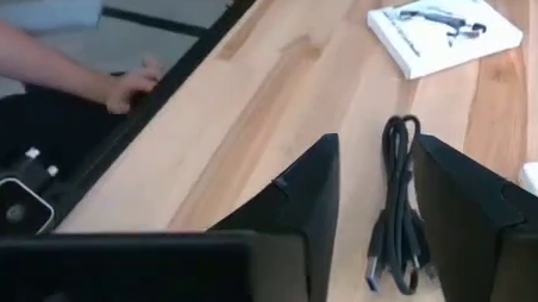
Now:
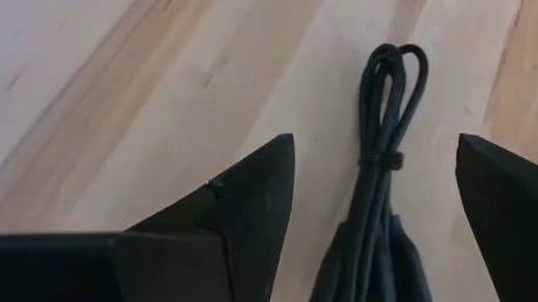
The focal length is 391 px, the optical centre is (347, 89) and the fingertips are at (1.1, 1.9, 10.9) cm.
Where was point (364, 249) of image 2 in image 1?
[396, 222]
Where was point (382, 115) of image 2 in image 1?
[397, 155]
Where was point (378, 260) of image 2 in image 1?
[406, 229]
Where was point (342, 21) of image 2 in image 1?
[366, 110]
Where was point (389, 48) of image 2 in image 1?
[397, 118]
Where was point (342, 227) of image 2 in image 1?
[383, 212]
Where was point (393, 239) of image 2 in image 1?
[413, 221]
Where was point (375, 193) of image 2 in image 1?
[398, 194]
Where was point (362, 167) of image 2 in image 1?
[389, 182]
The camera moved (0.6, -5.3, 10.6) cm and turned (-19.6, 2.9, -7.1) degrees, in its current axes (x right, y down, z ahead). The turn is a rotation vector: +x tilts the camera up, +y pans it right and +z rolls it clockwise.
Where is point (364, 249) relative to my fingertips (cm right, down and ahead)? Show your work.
Match in image 1: (396, 222)
Lens distortion: small
With the camera's turn undone = (396, 222) rotated by (19.6, -2.9, 7.1) degrees = (366, 87)
Parallax in y = 87 - 249 = -162 px
Pixels from centre = 87 - 89 = -2 px
Depth = (focal length * move down - pixels from centre * move ahead) / parallax = (391 * (-5.3) - (-2) * 10.6) / (-162) = (-2072.3 - (-21.2)) / (-162) = -2051.1 / (-162) = 12.7 cm
Right of the camera = (x - centre x) * depth / focal length = (364 - 347) * 12.7 / 391 = 0.6 cm
Down from the camera = (y - centre y) * depth / focal length = (249 - 89) * 12.7 / 391 = 5.2 cm
Offset = (right, down, depth) - fingertips = (0.6, 5.2, 12.7) - (1.1, 1.9, 10.9) = (-0.5, 3.3, 1.8) cm
Would the fingertips close on that exact spot? no
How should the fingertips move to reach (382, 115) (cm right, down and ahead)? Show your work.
Match in image 1: (397, 155)
Lens distortion: small
With the camera's turn undone = (397, 155) rotated by (19.6, -2.9, 7.1) degrees = (377, 25)
Parallax in y = 25 - 115 = -90 px
Pixels from centre = 25 - 89 = -64 px
Depth = (focal length * move down - pixels from centre * move ahead) / parallax = (391 * (-5.3) - (-64) * 10.6) / (-90) = (-2072.3 - (-678.4)) / (-90) = -1393.9 / (-90) = 15.5 cm
Right of the camera = (x - centre x) * depth / focal length = (382 - 347) * 15.5 / 391 = 1.4 cm
Down from the camera = (y - centre y) * depth / focal length = (115 - 89) * 15.5 / 391 = 1.0 cm
Offset = (right, down, depth) - fingertips = (1.4, 1.0, 15.5) - (1.1, 1.9, 10.9) = (0.3, -0.9, 4.6) cm
Would the fingertips close on that exact spot? no
